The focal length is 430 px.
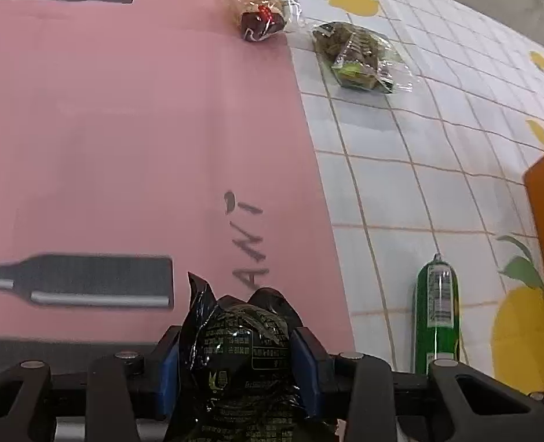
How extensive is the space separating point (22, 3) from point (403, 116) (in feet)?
0.932

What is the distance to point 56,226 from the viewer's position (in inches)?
6.89

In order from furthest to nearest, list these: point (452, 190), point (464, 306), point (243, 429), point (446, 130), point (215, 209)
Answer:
point (446, 130) > point (452, 190) > point (464, 306) > point (215, 209) > point (243, 429)

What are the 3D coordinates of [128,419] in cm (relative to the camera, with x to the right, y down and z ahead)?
(-2.6, 3.6, 7.1)

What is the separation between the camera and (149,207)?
0.195 m

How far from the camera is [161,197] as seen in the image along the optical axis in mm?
200

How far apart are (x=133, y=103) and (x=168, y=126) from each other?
0.025m

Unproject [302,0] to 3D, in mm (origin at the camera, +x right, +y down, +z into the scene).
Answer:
(28, -190, 339)

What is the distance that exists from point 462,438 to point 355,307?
0.143 m

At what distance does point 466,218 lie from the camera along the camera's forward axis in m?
0.267

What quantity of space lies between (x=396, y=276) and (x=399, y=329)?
0.098 feet

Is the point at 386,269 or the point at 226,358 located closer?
the point at 226,358

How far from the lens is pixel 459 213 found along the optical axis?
267mm

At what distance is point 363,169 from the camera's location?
0.835 feet

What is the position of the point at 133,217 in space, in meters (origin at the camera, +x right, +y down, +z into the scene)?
(-0.063, -0.002, 0.190)

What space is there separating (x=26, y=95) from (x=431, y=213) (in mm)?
247

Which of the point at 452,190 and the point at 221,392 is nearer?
the point at 221,392

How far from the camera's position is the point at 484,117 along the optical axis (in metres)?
0.343

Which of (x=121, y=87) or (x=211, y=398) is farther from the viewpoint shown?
(x=121, y=87)

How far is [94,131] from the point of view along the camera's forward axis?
0.673 feet

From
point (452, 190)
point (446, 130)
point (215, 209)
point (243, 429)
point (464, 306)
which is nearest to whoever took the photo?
point (243, 429)

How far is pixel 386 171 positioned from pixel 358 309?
96mm

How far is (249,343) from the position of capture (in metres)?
0.131
